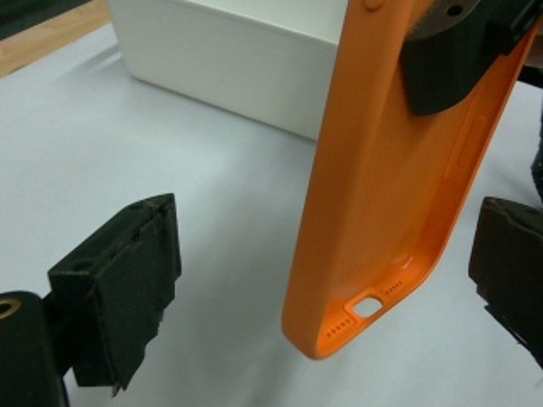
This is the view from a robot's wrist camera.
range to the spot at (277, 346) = 21.0 centimeters.
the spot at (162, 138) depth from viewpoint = 31.9 centimeters.
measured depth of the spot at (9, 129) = 31.6 centimeters.
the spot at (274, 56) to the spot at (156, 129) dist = 12.1 centimeters.
